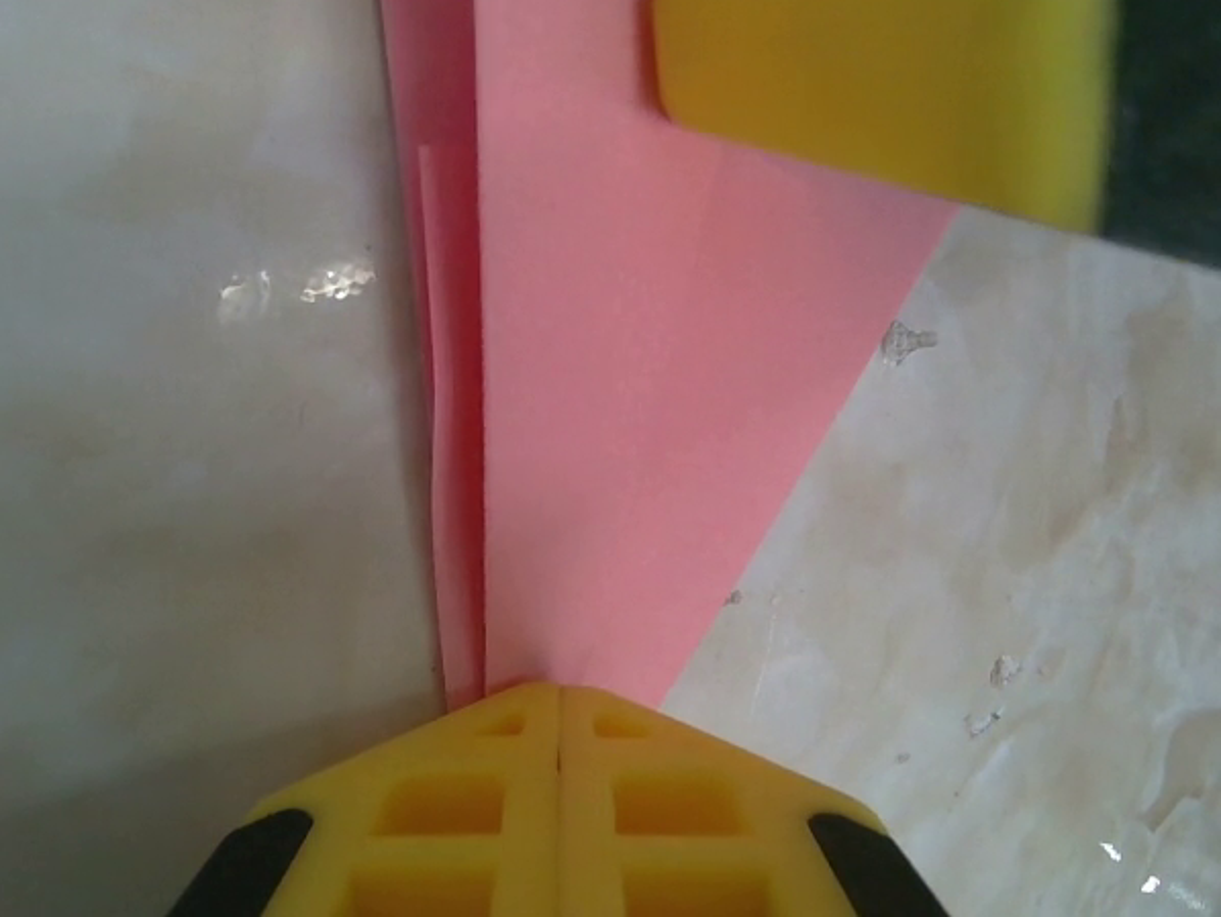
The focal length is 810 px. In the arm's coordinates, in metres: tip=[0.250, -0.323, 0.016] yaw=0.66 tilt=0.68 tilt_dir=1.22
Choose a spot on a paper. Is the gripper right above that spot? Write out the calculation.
Paper: at (650, 387)
Going straight down, the gripper lands at: (548, 718)
Offset right in the image ≈ 0.012 m
Offset up in the image ≈ 0.040 m
Image right, in the arm's axes = (cos(yaw), sin(yaw)) = (cos(0.66), sin(0.66)) = (0.790, 0.613)
Image up, in the arm's axes = (-sin(yaw), cos(yaw)) = (-0.613, 0.790)
Move = offset right * image right + offset up * image up = 0.012 * (0.790, 0.613) + 0.040 * (-0.613, 0.790) = (-0.015, 0.039) m
Target = tip + move = (0.250, -0.323) + (-0.015, 0.039) = (0.235, -0.284) m
Length of the move = sqrt((-0.015)^2 + 0.039^2) = 0.042 m
Lined up (within 0.02 m)? 0.042 >= 0.02, so no
